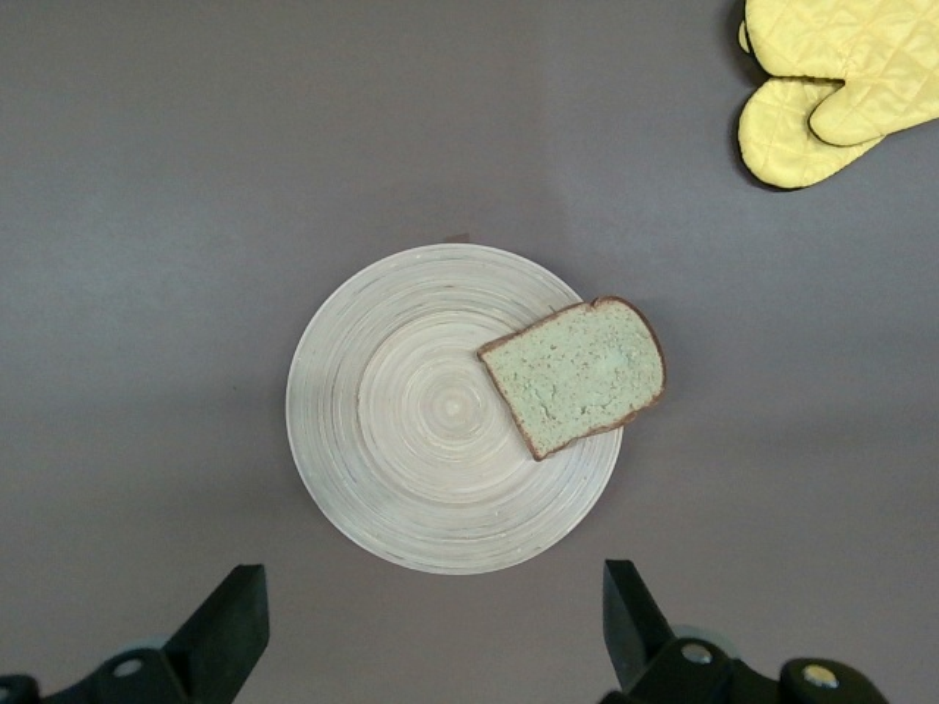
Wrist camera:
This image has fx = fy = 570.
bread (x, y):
(x=575, y=376)
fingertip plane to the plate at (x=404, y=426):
368 mm
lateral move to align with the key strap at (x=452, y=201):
no key strap visible
